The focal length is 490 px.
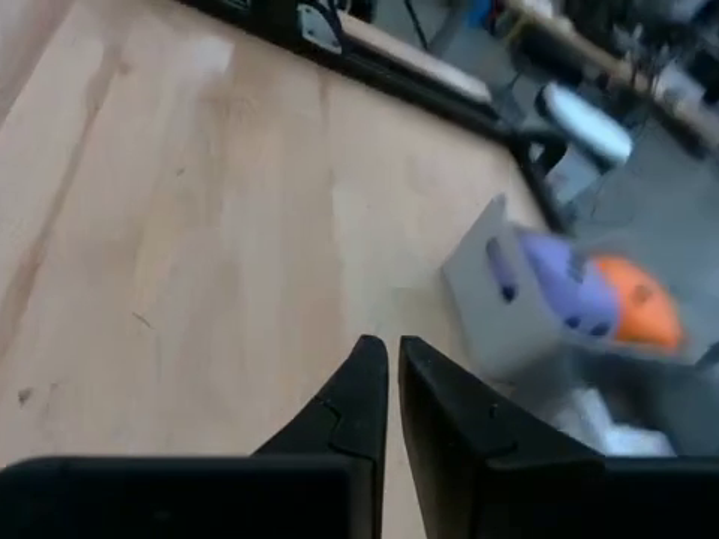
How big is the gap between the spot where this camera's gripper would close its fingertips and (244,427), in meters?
0.17

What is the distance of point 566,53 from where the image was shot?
8.600 ft

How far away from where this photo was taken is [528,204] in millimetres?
599

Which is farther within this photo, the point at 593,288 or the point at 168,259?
the point at 593,288

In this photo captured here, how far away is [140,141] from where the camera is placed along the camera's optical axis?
0.35 metres

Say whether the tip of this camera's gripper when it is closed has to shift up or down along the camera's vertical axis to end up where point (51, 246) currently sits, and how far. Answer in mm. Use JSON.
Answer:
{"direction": "up", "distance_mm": 32}

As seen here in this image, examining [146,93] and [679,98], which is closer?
[146,93]

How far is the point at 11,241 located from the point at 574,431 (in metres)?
0.34

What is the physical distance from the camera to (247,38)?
52.1 cm

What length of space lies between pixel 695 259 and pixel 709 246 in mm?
451

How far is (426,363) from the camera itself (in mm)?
89

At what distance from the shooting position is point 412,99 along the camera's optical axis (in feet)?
2.01

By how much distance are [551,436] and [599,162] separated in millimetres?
2212

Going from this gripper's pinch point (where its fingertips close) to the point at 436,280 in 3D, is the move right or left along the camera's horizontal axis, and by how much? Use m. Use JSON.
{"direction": "right", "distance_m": 0.058}

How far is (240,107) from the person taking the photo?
0.43 metres

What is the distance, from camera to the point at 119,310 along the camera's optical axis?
0.857 ft

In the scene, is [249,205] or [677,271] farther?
[677,271]

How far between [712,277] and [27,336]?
3948 millimetres

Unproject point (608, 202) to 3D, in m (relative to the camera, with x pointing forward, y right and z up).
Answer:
(3.210, 1.625, 0.435)

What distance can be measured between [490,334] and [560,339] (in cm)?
6.4

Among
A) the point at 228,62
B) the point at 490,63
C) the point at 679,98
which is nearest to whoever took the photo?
the point at 228,62

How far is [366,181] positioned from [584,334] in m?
0.23

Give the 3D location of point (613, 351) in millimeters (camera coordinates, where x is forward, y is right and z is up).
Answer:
(348, 180, -58)

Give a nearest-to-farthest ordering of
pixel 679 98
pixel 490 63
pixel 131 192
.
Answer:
pixel 131 192 < pixel 679 98 < pixel 490 63

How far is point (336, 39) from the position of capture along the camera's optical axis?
1.842 feet

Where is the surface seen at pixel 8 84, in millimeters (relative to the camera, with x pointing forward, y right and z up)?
(319, -238, 126)

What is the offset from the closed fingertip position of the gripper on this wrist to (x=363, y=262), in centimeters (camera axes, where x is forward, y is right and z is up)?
(27.5, -0.4, 2.4)
